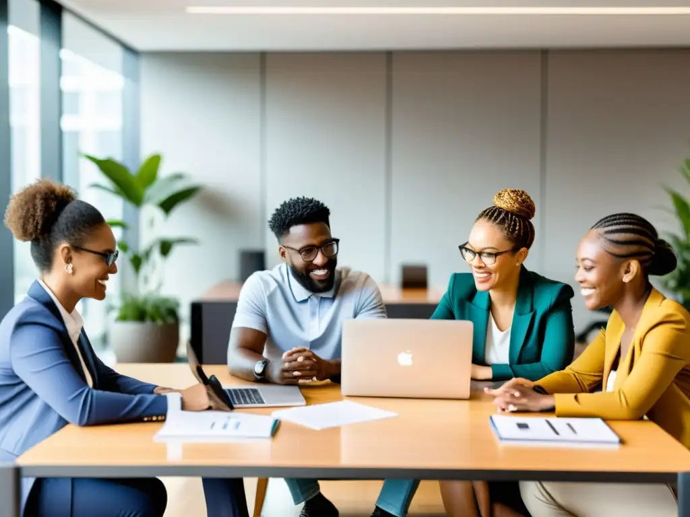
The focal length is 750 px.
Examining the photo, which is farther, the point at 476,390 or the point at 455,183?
the point at 455,183

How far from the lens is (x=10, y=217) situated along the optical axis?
2041 millimetres

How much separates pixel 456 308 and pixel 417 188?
404 cm

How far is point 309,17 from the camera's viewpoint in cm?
531

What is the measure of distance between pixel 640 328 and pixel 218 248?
5.02m

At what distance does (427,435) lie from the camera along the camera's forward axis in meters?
1.89

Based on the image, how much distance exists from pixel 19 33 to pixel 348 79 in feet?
9.09

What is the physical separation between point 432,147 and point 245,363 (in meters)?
4.41

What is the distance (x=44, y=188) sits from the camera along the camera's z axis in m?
2.06

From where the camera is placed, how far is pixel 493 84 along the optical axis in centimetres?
653

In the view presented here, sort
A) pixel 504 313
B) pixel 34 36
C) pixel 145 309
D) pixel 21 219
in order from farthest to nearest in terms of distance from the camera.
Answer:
pixel 145 309 > pixel 34 36 > pixel 504 313 > pixel 21 219

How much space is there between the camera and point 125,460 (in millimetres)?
1675

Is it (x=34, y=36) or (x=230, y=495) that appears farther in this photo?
(x=34, y=36)

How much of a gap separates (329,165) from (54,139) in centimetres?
238

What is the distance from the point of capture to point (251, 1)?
488 cm

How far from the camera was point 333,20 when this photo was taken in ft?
17.7

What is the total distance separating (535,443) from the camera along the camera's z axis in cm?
181

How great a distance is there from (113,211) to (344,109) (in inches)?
89.6

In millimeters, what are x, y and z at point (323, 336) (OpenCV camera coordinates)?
(-82, 292, 2811)

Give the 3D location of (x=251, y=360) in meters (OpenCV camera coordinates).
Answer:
(-0.32, 0.34, 2.53)

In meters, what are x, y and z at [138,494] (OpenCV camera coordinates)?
(-0.53, 0.61, 1.94)

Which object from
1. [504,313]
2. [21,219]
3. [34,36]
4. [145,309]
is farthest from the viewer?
[145,309]
